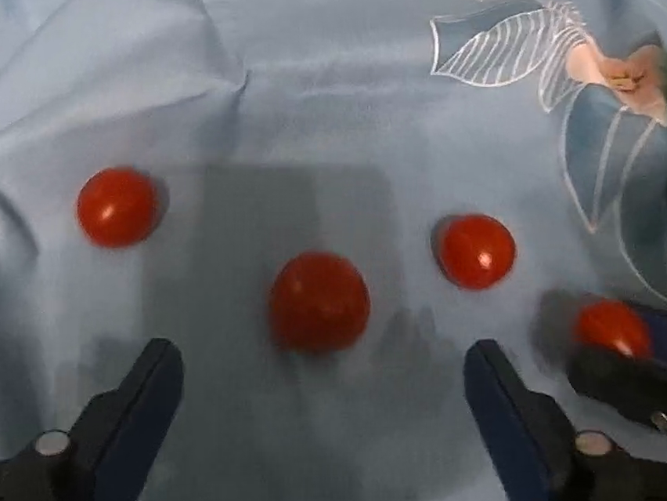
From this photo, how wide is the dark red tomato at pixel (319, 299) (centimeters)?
3.0
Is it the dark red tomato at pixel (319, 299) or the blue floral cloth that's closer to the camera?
dark red tomato
